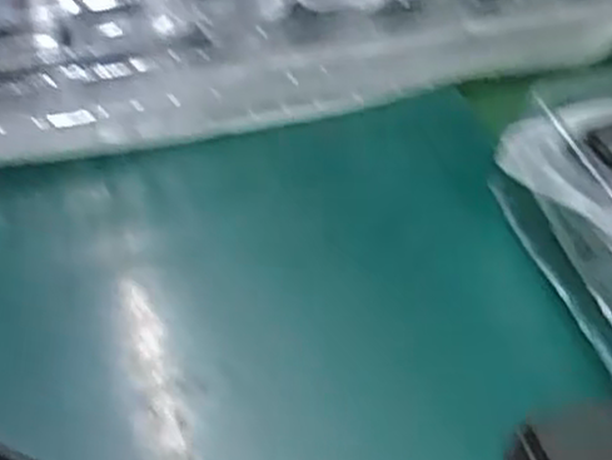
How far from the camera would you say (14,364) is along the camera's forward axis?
442mm

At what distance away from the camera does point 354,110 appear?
0.544m

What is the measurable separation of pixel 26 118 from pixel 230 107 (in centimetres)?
11.1

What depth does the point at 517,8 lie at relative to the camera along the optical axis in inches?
21.47

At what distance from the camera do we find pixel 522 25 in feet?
1.835

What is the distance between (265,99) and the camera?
20.64 inches

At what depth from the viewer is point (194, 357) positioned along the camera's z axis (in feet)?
1.534

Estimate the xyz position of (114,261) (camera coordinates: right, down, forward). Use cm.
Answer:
(-9.9, 1.6, 47.3)

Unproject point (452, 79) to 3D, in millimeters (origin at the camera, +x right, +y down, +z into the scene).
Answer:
(91, -93, 564)

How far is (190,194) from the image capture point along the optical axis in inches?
19.34

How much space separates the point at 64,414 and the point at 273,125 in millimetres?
198

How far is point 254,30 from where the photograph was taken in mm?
493

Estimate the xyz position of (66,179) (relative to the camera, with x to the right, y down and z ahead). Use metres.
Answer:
(-0.129, -0.027, 0.492)

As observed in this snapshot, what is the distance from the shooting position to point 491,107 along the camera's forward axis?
55.4 centimetres

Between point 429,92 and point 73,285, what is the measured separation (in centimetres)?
24.1
